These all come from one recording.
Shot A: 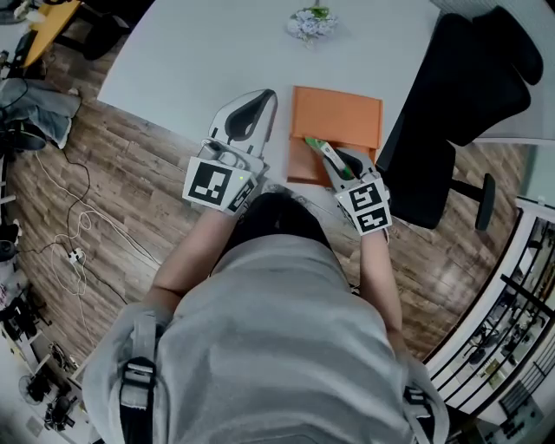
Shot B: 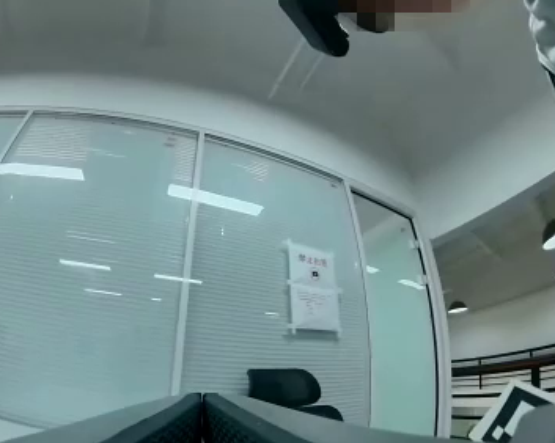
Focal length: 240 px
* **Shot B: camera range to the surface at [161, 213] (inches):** 45.7
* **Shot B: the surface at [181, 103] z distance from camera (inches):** 68.2
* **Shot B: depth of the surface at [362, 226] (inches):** 81.8
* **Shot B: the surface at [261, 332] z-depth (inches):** 43.8
